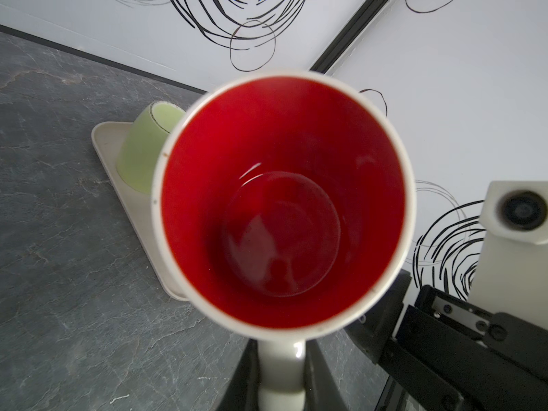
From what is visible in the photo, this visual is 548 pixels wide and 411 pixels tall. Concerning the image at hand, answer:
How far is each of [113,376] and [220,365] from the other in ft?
0.375

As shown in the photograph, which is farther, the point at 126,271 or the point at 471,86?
the point at 471,86

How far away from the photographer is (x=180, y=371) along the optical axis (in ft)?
0.866

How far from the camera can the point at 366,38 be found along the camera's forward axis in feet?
1.996

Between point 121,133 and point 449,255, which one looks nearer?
point 121,133

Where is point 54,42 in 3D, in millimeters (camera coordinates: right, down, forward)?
(-353, -245, 386)

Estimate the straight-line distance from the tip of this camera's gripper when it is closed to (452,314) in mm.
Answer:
132

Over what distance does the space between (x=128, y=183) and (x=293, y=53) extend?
1.720 feet

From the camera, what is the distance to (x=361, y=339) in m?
0.158

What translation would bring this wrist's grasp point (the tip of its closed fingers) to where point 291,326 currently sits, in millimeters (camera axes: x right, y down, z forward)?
(1, -19, -30)

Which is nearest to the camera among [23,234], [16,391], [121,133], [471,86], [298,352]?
[298,352]

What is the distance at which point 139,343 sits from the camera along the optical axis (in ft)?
0.832

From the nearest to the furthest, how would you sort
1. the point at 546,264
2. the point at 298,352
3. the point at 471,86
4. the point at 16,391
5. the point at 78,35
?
the point at 298,352
the point at 546,264
the point at 16,391
the point at 78,35
the point at 471,86

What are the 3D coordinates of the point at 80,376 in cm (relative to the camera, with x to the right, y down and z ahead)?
(-17.7, 14.6, 21.5)

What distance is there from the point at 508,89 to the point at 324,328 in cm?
63.7

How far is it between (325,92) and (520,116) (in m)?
0.591

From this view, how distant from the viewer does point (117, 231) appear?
293mm

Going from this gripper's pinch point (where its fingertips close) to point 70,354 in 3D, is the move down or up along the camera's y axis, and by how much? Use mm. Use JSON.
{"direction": "down", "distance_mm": 78}

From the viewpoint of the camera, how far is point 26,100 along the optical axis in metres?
0.301

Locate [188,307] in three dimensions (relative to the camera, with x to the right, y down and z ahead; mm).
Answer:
(-110, 124, 302)

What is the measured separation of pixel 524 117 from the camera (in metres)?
0.427

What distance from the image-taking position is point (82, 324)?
233mm

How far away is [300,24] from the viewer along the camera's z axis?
55.9 centimetres

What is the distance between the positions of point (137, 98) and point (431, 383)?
0.518 meters

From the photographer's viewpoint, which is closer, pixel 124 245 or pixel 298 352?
pixel 298 352

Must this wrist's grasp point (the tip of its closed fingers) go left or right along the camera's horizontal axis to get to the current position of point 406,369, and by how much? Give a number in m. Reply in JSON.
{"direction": "right", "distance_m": 0.085}

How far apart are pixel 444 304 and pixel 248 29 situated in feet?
1.928
